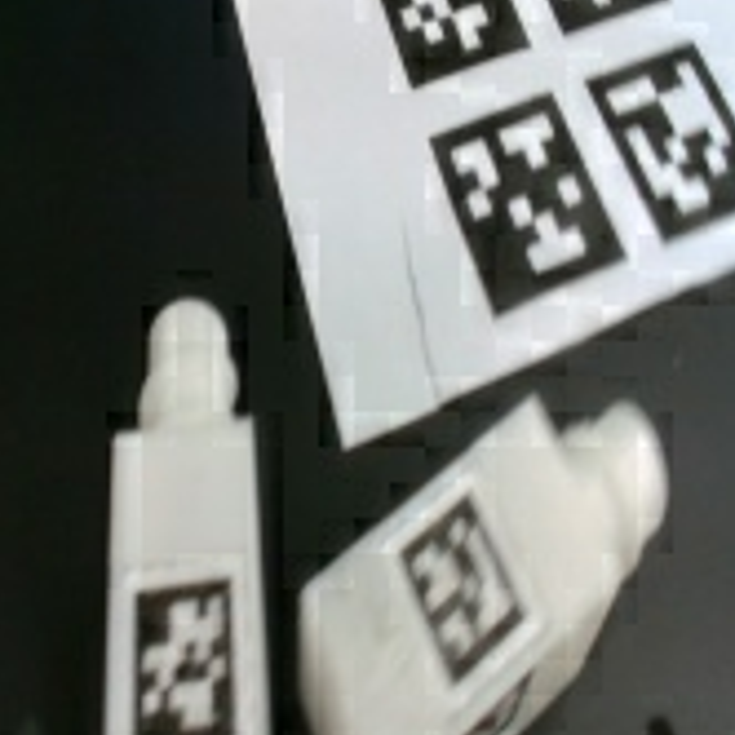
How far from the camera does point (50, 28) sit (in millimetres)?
245

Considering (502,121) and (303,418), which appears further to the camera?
(502,121)

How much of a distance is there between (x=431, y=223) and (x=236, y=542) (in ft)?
0.34

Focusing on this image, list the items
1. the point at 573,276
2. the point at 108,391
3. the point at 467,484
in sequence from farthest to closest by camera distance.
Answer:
the point at 573,276, the point at 108,391, the point at 467,484

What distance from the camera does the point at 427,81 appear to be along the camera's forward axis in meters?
0.25

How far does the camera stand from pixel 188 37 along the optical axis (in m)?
0.25

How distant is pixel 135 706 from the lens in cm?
13.2

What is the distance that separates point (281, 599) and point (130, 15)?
0.473 ft

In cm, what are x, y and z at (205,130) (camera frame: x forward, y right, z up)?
(23.4, -5.4, 4.5)

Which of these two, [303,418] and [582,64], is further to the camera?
[582,64]

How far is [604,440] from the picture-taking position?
17.1 cm

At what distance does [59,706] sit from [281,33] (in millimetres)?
152

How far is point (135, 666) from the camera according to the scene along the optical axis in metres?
0.14

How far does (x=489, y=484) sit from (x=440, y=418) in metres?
0.04

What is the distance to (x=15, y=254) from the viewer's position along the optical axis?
20.8 centimetres

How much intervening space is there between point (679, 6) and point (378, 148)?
12.6 cm

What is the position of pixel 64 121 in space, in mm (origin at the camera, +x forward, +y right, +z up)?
(230, -101, 46)

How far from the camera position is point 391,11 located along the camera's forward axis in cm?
26.2

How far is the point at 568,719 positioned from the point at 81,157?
0.17 m

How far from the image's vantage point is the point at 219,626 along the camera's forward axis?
0.14m

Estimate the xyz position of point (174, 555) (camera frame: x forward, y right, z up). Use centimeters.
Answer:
(14.4, -4.0, -2.2)

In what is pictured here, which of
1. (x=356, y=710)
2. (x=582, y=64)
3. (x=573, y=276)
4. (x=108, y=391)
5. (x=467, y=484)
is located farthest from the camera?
(x=582, y=64)

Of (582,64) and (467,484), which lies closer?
(467,484)
